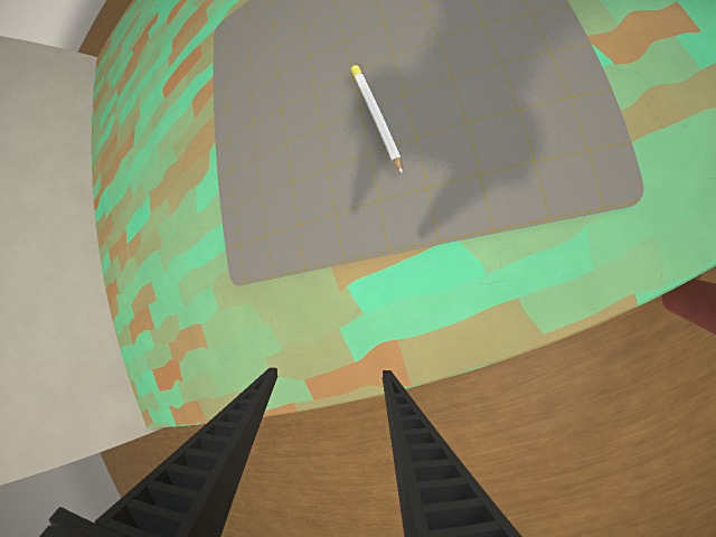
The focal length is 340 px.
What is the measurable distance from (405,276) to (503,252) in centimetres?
7.3

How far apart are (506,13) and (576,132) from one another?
108 mm

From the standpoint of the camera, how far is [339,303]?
272 millimetres

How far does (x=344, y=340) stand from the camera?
0.273 meters

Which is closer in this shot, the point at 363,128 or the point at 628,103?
the point at 628,103

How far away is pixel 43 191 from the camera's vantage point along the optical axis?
453mm

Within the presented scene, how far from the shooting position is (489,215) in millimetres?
211

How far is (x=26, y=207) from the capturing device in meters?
0.415

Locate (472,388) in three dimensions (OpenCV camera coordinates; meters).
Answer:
(0.304, 0.318, 0.823)

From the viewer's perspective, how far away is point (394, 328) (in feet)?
0.822

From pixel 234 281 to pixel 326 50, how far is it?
241 mm

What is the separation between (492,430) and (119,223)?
986 mm

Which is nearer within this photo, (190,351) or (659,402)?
(190,351)

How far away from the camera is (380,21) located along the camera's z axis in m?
0.236

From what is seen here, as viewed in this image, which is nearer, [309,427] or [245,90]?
[245,90]

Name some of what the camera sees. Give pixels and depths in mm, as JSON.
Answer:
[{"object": "pencil", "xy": [377, 116], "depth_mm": 237}]

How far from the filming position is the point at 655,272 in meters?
0.159

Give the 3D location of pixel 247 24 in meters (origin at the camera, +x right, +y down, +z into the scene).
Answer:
(-0.130, -0.287, 0.311)
